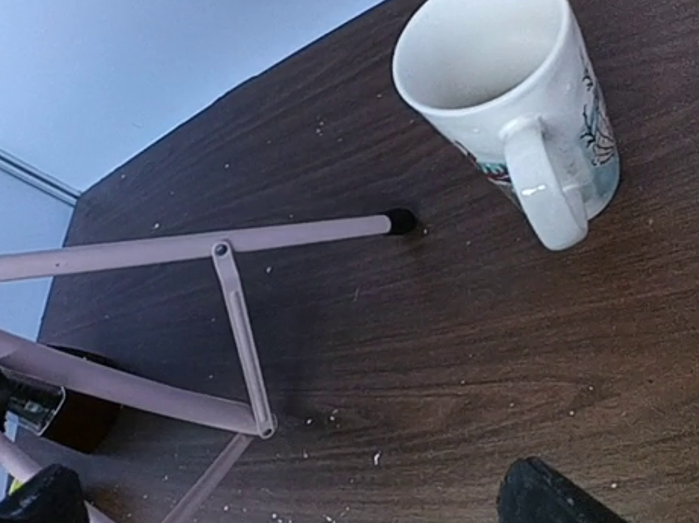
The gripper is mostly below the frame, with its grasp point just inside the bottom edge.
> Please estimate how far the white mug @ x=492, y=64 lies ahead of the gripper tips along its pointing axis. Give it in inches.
8.2
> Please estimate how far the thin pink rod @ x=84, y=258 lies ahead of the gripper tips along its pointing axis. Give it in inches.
6.7
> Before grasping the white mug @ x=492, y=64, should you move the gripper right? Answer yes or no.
yes
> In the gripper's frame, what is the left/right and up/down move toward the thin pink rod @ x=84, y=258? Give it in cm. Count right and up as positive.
-11.0, -3.4
